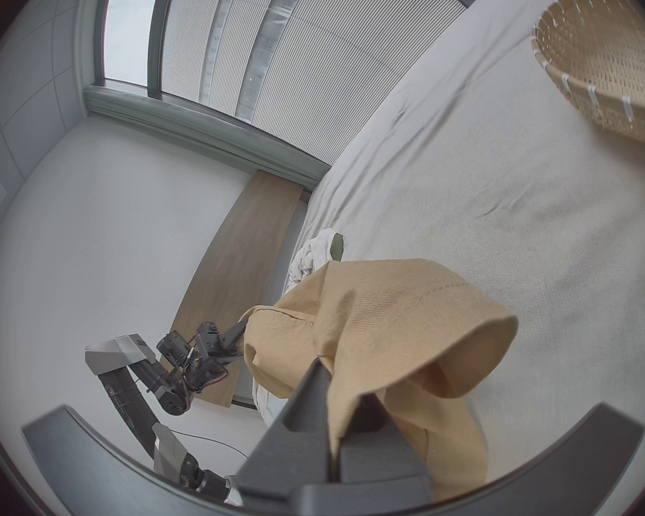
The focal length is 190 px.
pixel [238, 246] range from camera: 43.4 inches.
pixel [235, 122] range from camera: 45.7 inches.
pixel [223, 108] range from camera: 43.5 inches.
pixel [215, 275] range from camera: 39.0 inches.
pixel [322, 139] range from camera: 47.5 inches.
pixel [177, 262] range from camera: 38.0 inches.
